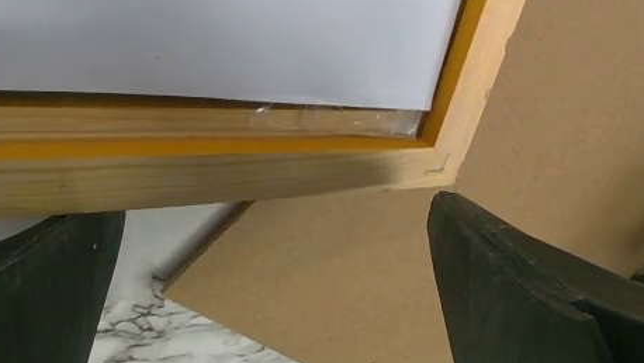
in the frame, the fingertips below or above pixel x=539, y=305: Above.
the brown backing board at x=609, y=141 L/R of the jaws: Right.
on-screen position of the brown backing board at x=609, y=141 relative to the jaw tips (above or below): Above.
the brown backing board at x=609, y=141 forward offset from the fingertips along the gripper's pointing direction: 3.0 inches.
